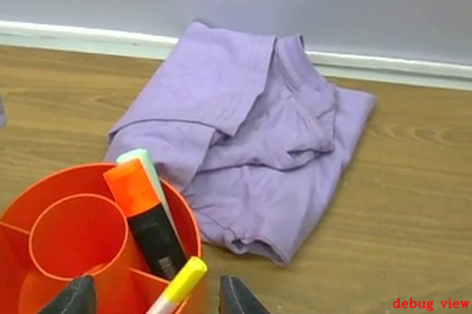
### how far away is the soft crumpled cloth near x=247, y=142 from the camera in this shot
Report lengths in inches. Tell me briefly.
Measured from the camera, the soft crumpled cloth near x=247, y=142 is 19 inches away.

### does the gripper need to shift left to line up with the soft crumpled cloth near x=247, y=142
No.

